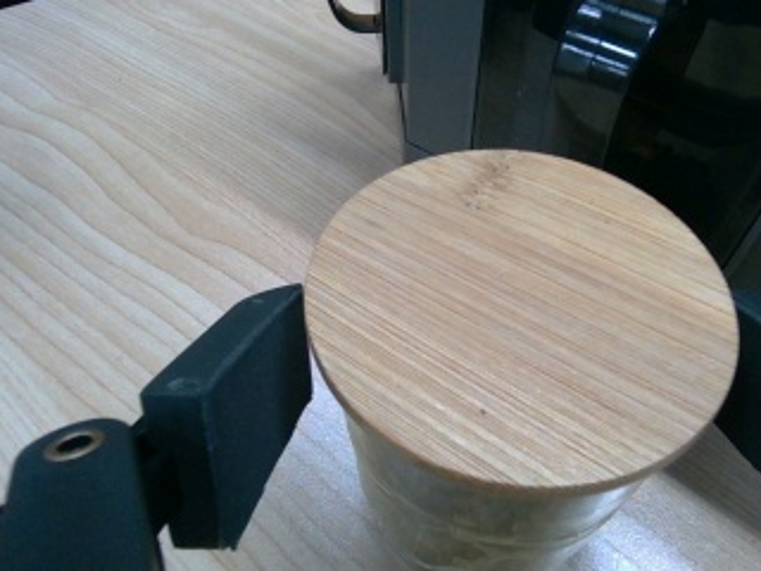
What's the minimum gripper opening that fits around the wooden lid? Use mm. Probably around 55 millimetres.
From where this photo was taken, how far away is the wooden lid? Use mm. Maybe 67 millimetres.
